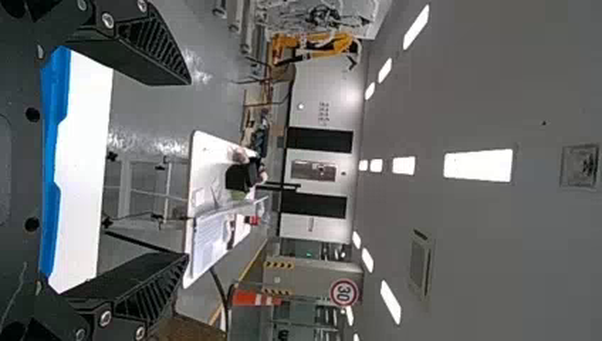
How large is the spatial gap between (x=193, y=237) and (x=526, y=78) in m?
2.63

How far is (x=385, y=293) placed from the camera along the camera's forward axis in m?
5.55

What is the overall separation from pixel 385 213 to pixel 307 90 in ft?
15.59

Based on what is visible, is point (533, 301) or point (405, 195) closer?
point (533, 301)

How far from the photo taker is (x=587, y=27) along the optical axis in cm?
186.6

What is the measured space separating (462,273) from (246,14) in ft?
13.18

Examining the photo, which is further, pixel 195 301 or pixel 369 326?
pixel 369 326

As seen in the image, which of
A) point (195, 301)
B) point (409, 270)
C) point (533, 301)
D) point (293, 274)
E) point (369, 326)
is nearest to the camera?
point (533, 301)

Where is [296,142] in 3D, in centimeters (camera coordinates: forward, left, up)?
(918.4, 17.1, 78.3)

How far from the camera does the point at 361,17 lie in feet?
12.86

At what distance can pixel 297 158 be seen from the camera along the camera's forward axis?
918.1cm

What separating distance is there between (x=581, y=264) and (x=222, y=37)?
3749mm

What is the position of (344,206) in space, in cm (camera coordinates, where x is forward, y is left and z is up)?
(926.5, -127.9, -113.5)

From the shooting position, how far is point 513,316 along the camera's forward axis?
2266 mm

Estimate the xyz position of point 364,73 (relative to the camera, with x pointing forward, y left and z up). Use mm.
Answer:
(9045, -1838, 2828)

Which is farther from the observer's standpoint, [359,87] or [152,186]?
[359,87]

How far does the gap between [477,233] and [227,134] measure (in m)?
2.97

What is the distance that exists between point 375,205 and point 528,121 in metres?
4.74

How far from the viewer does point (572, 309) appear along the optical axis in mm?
1788

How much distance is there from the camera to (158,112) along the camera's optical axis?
2340mm

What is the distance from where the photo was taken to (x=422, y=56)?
15.524 ft

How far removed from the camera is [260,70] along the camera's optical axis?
5.17 metres

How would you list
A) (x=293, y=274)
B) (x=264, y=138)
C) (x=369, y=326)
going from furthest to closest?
(x=293, y=274)
(x=369, y=326)
(x=264, y=138)
